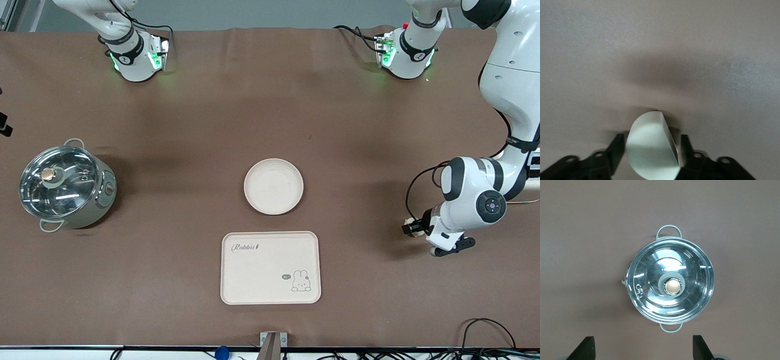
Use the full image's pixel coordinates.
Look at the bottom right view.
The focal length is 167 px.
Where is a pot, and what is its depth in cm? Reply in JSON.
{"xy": [671, 285], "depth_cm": 40.7}
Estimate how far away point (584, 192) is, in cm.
54.4
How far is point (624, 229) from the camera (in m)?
0.563
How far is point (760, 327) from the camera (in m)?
0.619
